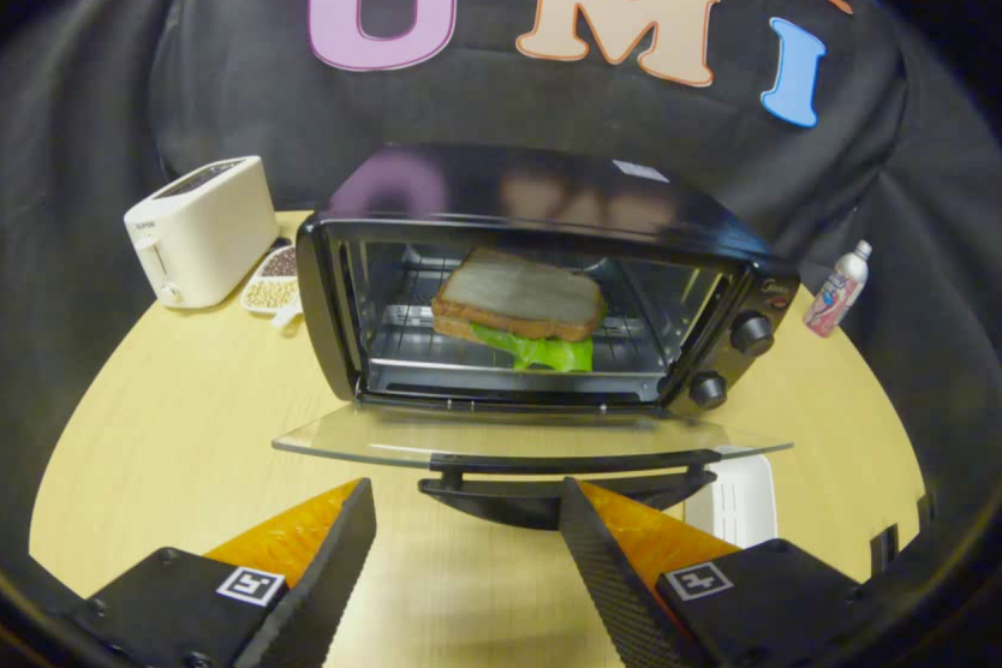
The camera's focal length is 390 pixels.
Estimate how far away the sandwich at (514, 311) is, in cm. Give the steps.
Physical span ≈ 12.0 cm
Opposite edges: (438, 291), (593, 332)
Span in the image = sqrt((593 - 438)^2 + (332 - 291)^2) = 160 px
Distance = focal length * physical span / span in the image = 390 * 12.0 / 160 = 29.2 cm
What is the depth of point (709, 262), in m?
0.216
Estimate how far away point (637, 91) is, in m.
0.501
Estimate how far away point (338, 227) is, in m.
0.202
